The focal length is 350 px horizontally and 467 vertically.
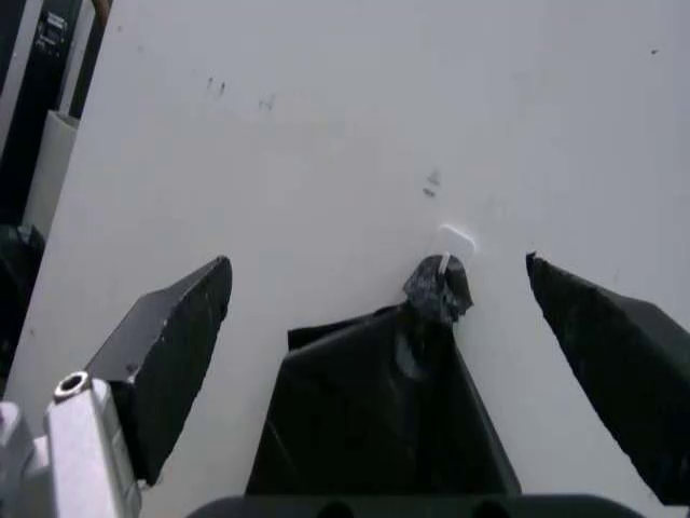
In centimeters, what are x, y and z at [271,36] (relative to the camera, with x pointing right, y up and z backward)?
(-11.2, 27.5, -56.2)

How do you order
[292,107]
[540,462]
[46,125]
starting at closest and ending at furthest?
[540,462] → [292,107] → [46,125]

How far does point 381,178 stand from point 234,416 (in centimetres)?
34.3

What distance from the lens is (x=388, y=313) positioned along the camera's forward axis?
441 mm

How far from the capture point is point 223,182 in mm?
574

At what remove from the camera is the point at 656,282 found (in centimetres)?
35.9

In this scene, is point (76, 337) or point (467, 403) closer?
point (467, 403)

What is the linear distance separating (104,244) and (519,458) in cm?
73.3

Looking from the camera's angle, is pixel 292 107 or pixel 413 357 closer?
pixel 413 357

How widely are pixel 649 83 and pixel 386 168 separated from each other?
297 mm

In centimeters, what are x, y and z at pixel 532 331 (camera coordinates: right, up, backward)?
(21.9, -5.8, -39.7)

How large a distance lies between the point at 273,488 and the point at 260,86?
1.471 feet

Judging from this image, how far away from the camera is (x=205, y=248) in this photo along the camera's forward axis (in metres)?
0.576

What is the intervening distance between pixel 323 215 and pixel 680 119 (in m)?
0.413

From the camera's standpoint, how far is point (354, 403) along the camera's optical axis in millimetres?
435

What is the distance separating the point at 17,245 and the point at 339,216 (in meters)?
0.828

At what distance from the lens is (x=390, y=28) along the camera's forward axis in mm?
490

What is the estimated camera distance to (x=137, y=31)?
67.0 centimetres

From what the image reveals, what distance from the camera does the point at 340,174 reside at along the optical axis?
502 millimetres

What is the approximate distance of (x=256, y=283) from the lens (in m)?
0.537

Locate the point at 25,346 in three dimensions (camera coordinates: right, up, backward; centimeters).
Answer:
(-66.1, -13.0, -72.9)

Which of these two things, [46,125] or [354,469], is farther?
[46,125]

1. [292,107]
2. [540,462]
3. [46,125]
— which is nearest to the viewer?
[540,462]
